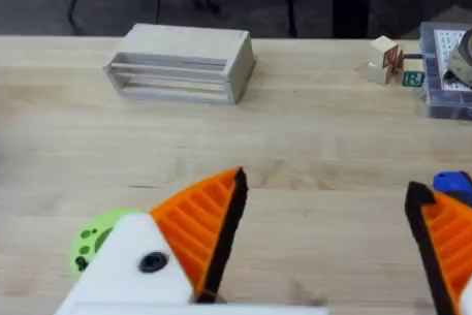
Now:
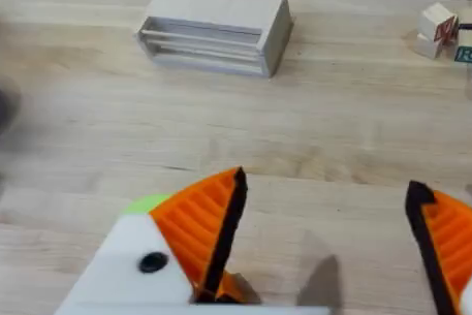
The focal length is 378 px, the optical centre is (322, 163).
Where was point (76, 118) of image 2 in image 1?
[38, 146]
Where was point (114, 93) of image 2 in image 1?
[79, 123]
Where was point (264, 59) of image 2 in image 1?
[230, 86]
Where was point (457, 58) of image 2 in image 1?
[404, 82]
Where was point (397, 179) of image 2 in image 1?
[361, 183]
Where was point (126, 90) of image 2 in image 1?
[92, 120]
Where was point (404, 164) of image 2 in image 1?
[366, 171]
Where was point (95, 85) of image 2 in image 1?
[60, 117]
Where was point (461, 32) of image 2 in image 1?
[405, 61]
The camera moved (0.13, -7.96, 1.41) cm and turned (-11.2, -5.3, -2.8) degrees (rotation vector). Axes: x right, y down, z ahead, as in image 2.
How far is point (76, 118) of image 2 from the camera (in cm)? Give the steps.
In image 1: (38, 146)
Lens distortion: small
Corrected for the turn = (38, 146) rotated by (11.2, 5.3, 2.8) degrees = (85, 61)
Parallax in y = 61 - 118 = -57 px
Pixels from centre = 61 - 163 = -102 px
Depth = (focal length × move down - pixels from centre × move ahead) / parallax = (378 × (-7.96) - (-102) × 1.41) / (-57) = (-3008.88 - (-143.82)) / (-57) = -2865.06 / (-57) = 50.3 cm
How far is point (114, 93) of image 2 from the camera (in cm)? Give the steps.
In image 1: (79, 123)
Lens distortion: small
Corrected for the turn = (79, 123) rotated by (11.2, 5.3, 2.8) degrees = (121, 39)
Parallax in y = 39 - 93 = -54 px
Pixels from centre = 39 - 163 = -124 px
Depth = (focal length × move down - pixels from centre × move ahead) / parallax = (378 × (-7.96) - (-124) × 1.41) / (-54) = (-3008.88 - (-174.84)) / (-54) = -2834.04 / (-54) = 52.5 cm
